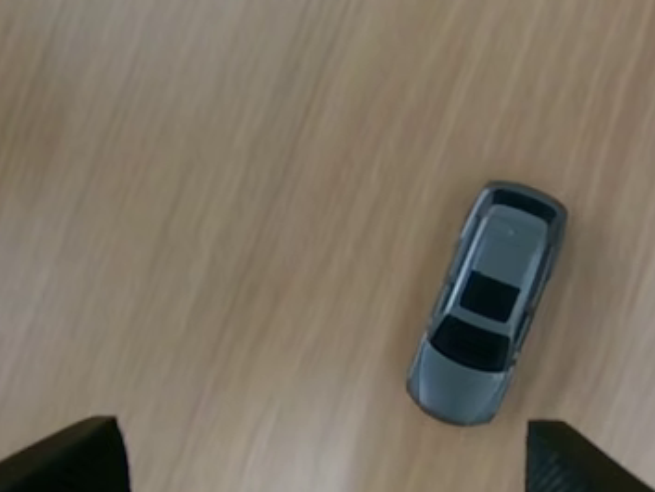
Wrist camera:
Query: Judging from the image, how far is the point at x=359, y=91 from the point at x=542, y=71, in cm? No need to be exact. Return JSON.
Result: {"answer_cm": 5}
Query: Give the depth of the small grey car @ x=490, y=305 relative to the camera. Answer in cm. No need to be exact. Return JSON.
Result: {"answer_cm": 19}
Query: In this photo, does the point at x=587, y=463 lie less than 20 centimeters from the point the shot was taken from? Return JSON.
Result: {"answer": true}
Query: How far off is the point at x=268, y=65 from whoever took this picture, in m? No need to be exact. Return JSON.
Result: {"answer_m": 0.22}
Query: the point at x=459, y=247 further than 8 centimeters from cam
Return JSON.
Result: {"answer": true}
